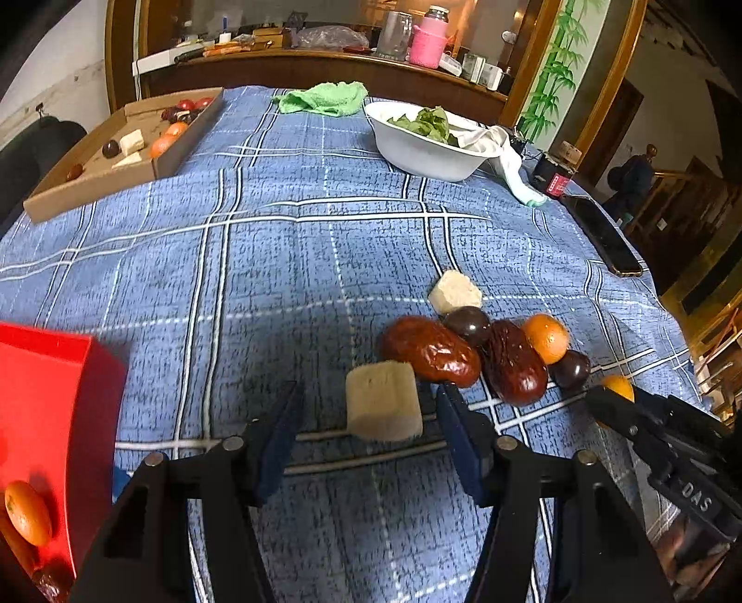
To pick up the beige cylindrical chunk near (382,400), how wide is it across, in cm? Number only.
2.7
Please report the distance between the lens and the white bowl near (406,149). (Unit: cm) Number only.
23.0
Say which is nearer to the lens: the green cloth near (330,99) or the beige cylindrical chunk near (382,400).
beige cylindrical chunk
